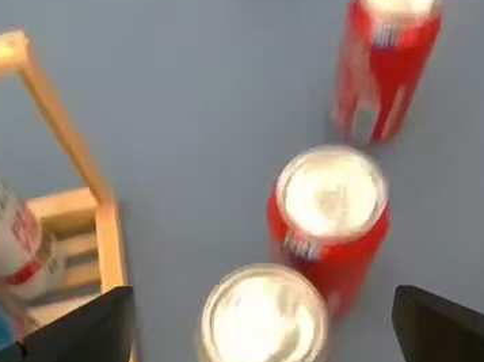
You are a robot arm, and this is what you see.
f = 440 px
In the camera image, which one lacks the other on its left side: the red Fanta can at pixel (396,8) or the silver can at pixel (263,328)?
the silver can
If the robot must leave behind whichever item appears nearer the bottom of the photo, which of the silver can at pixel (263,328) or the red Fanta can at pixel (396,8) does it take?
the red Fanta can
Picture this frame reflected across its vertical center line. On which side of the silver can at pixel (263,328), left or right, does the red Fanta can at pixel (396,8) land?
left
